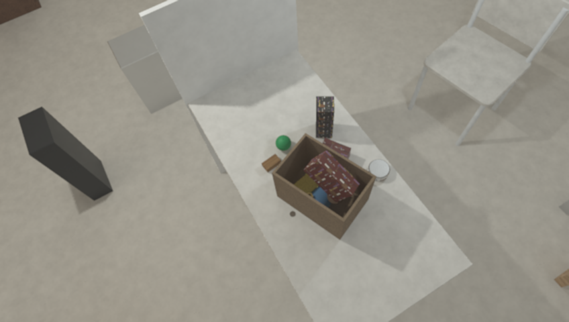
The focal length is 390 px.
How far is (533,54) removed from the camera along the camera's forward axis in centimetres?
205.8

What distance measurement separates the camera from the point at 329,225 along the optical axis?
138.5 centimetres

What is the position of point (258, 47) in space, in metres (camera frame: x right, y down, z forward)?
(-0.117, -0.513, 1.737)

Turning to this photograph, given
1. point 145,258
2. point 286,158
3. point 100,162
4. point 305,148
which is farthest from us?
point 100,162

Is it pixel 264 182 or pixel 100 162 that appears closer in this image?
pixel 264 182

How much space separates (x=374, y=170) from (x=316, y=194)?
10.57 inches

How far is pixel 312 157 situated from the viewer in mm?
1526

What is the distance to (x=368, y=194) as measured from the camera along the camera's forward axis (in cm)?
142.4

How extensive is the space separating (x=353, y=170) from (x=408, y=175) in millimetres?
1116

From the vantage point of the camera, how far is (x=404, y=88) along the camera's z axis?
2651 millimetres

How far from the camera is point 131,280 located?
2.185 m

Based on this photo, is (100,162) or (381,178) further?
(100,162)

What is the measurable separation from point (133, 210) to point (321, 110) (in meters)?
1.491

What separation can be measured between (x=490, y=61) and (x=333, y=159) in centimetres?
139.0

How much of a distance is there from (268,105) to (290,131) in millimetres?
174

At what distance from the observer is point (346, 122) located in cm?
167.6

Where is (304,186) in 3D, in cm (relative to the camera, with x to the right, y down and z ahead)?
(7.8, 10.1, 150.9)

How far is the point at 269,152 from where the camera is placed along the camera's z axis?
5.363 ft

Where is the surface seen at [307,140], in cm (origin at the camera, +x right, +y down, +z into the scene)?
(8.6, -7.6, 142.8)

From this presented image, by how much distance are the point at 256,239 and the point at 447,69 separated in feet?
4.723

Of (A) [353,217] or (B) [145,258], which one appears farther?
(B) [145,258]

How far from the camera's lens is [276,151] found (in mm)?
1634

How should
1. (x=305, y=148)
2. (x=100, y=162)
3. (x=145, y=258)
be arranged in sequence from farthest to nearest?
(x=100, y=162), (x=145, y=258), (x=305, y=148)
